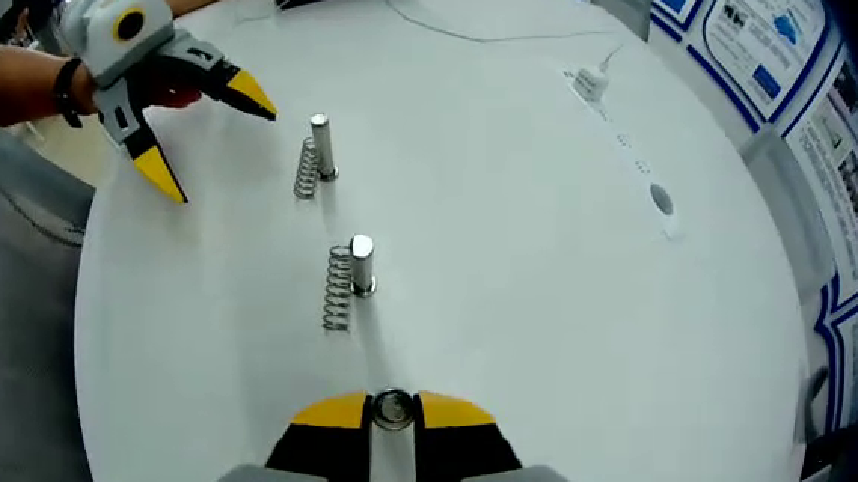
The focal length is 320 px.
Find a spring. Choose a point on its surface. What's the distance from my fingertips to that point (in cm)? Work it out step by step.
Where the fingertips would meet: pixel (402, 388), depth ≈ 12.5 cm
Spring: pixel (335, 320), depth ≈ 18.8 cm
Forward = object depth - fingertip depth = 18.8 - 12.5 = 6.3 cm
Right of the fingertips ≈ -3.9 cm
Down from the fingertips ≈ -1.5 cm
Total distance = sqrt(forward^2 + right^2 + down^2) = sqrt(6.3^2 + (-3.9)^2 + (-1.5)^2) = 7.6 cm
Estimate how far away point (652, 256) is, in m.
0.227
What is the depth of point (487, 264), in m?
0.212
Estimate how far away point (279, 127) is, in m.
0.258
